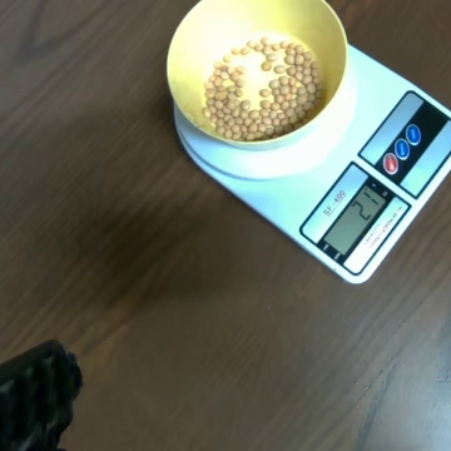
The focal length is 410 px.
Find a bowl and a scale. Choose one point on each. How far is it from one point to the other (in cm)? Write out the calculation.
Bowl: at (223, 23), depth ≈ 29.3 cm
Scale: at (340, 187), depth ≈ 30.3 cm
Offset in the image plane ≈ 14.6 cm
Depth offset = 30.3 − 29.3 = 1.0 cm
Straight-line distance = √(offset in the image plane² + depth offset²) = √(14.6² + 1.0²) = 14.6 cm
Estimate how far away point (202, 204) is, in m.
0.334
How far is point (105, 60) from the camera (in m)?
0.375
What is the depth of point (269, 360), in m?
0.302
